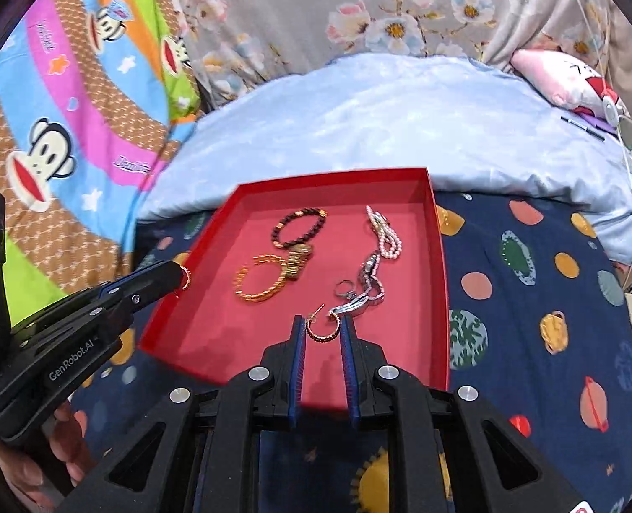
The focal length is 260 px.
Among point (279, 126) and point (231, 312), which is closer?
point (231, 312)

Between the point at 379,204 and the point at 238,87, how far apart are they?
1.04m

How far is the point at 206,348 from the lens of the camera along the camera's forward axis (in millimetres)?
226

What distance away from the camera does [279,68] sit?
34.27 inches

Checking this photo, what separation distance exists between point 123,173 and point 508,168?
29.08 inches

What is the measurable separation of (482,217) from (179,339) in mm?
353

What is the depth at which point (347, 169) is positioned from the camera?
1.046 feet

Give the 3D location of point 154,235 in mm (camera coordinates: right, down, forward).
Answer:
(-314, -41, 437)

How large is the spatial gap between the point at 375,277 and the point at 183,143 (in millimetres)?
701

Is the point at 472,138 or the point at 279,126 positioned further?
the point at 279,126

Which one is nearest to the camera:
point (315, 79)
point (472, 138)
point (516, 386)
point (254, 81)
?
point (516, 386)

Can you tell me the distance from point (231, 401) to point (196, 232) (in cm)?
36.3

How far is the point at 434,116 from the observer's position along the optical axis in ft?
1.30

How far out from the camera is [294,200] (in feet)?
1.08

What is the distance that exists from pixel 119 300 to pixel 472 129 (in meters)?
0.49

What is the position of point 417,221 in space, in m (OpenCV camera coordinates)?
(0.110, -0.038, 0.268)

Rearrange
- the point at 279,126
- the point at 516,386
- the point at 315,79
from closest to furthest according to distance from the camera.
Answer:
the point at 516,386, the point at 279,126, the point at 315,79

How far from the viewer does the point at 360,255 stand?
25.9cm

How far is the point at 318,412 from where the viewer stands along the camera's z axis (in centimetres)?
16.5

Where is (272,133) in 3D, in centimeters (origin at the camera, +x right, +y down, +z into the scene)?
(-8.8, -24.9, 47.9)

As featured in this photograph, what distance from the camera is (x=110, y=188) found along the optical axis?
17.12 inches

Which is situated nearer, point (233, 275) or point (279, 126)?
point (233, 275)

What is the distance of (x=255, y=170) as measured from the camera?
382mm
